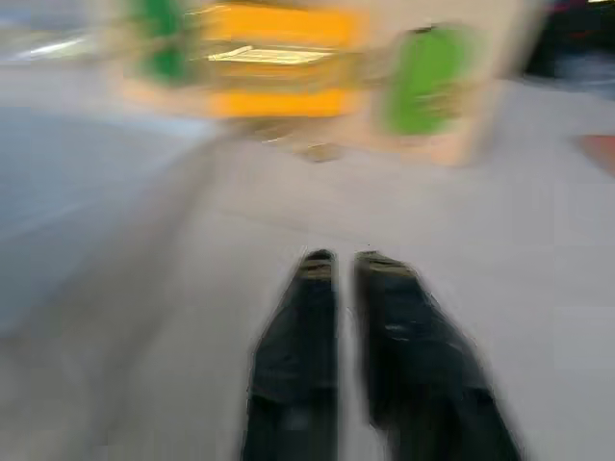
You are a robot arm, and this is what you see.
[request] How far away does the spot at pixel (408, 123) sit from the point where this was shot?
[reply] approx. 274 mm
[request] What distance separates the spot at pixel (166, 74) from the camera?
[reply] approx. 285 mm
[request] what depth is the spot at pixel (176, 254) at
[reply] approx. 181 mm
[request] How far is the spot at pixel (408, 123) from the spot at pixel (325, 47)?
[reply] approx. 80 mm
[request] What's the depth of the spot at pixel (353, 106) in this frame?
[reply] approx. 268 mm
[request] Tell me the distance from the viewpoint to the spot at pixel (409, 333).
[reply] approx. 63 mm
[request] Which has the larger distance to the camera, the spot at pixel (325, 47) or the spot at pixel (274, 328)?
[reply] the spot at pixel (325, 47)
